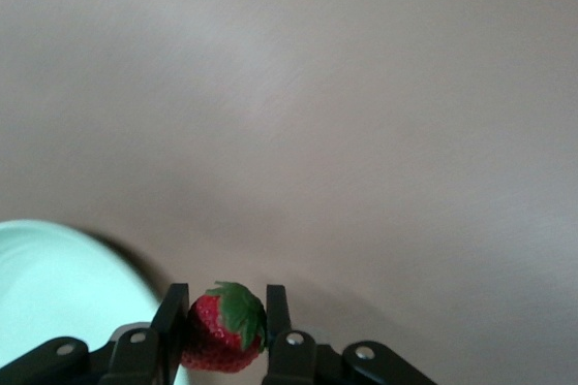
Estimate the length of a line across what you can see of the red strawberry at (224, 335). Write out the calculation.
Actual size ≈ 3.1 cm
Opposite edges: (220, 370), (232, 283)
Size in pixels = sqrt((232 - 220)^2 + (370 - 283)^2) = 88 px
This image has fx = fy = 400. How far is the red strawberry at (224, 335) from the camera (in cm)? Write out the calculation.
Depth = focal length * actual size / size in pixels = 400 * 3.1 / 88 = 14.1 cm
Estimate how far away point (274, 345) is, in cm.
11.5
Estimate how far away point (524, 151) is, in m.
0.202
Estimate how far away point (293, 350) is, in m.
0.112
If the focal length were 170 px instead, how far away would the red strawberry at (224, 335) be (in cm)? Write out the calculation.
Depth = focal length * actual size / size in pixels = 170 * 3.1 / 88 = 6.0 cm
